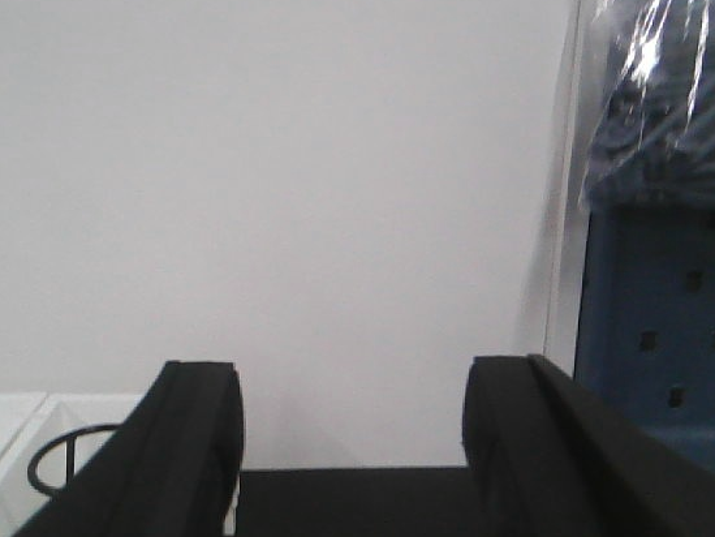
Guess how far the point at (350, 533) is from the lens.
56 cm

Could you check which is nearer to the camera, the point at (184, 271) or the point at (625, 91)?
the point at (625, 91)

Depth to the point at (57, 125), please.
56 cm

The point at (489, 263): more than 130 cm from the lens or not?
nope

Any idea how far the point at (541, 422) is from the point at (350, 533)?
51 cm

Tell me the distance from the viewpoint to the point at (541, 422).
10 cm

